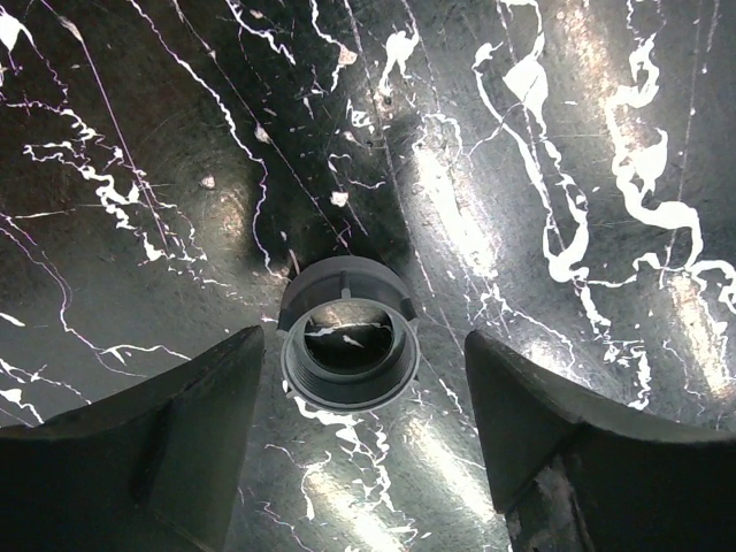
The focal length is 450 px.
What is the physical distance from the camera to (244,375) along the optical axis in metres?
0.13

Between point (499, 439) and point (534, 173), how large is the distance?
10.8cm

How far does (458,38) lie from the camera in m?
0.15

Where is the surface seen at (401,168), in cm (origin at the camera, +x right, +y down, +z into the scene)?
(1.2, -4.2, 16.9)

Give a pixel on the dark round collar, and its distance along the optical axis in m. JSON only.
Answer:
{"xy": [349, 345], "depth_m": 0.200}

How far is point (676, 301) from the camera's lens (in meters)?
0.21

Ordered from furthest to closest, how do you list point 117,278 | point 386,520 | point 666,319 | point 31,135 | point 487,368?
1. point 386,520
2. point 666,319
3. point 117,278
4. point 31,135
5. point 487,368

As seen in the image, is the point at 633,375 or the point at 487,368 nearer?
the point at 487,368

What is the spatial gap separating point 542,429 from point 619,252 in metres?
0.14

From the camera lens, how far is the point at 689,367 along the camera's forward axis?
0.734 ft

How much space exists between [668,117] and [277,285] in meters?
0.17

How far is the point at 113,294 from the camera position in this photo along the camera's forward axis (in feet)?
0.59

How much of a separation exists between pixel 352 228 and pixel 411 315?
42 millimetres

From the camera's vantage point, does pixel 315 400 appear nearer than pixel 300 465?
Yes

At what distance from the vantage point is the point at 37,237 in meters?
0.17

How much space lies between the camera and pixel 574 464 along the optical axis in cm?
7.3

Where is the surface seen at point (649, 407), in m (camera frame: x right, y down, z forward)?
(0.146, 0.067, 0.232)

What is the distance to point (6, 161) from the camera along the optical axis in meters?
0.16
